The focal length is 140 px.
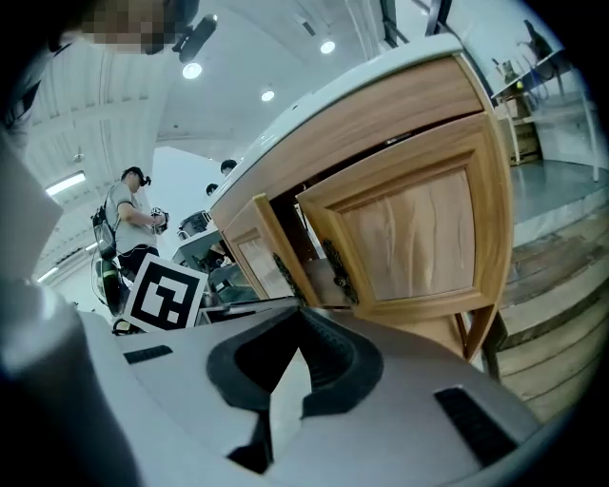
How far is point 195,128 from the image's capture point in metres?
3.886

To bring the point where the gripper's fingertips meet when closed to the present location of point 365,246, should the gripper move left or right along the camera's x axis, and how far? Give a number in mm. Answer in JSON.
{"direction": "right", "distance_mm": 101}

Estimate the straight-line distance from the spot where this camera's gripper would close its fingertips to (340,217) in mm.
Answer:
140

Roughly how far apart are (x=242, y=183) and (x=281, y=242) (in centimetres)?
16.3

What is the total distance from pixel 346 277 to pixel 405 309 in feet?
0.416

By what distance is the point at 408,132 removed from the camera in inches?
4.54

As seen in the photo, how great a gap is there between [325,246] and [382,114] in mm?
194

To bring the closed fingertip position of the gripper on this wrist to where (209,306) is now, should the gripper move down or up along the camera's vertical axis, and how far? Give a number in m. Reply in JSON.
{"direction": "down", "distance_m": 0.021}

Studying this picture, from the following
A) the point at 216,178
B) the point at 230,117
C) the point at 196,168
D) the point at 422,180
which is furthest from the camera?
the point at 230,117

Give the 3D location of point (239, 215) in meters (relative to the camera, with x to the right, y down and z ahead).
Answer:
(-0.144, -0.052, 0.307)

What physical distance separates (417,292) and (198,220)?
2835 millimetres

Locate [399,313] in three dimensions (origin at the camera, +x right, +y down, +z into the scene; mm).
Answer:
(175, 137, 216)

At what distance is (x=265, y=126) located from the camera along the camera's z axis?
515.6cm

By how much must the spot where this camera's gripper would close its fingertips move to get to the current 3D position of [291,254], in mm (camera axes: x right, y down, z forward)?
(-9, -31, 90)

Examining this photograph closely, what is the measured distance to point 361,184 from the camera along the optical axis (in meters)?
0.165

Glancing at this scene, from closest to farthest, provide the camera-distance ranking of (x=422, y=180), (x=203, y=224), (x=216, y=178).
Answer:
(x=422, y=180) < (x=203, y=224) < (x=216, y=178)

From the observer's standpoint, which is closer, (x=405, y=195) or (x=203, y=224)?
(x=405, y=195)

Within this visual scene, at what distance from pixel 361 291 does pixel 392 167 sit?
0.644ft

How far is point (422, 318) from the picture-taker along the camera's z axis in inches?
7.62

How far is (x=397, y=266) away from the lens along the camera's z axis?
0.629 feet

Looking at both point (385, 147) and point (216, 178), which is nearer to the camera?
point (385, 147)

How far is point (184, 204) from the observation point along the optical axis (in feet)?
8.515

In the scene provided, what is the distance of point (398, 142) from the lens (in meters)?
0.126

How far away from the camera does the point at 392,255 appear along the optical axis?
189 millimetres

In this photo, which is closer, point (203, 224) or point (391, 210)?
point (391, 210)

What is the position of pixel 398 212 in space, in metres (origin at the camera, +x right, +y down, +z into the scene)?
(0.122, -0.033, 0.163)

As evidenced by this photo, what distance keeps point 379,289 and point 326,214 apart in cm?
15.7
